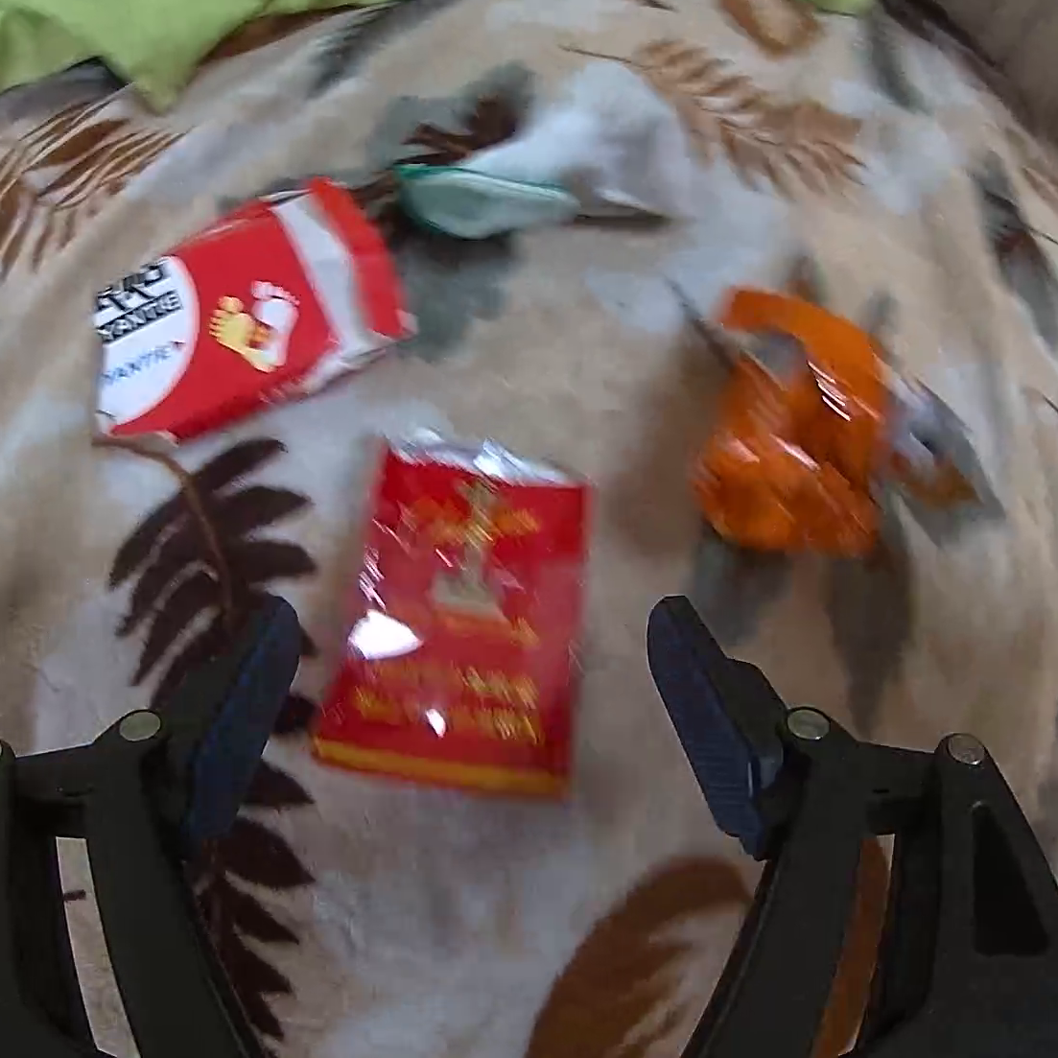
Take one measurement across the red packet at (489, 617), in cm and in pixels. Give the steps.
Actual size: about 5.1 cm
Edges: (355, 598), (578, 631)
Apparent size = sqrt((578 - 355)^2 + (631 - 598)^2) = 225 px
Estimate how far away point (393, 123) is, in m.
0.224
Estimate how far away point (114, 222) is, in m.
0.190
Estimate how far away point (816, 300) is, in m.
0.193
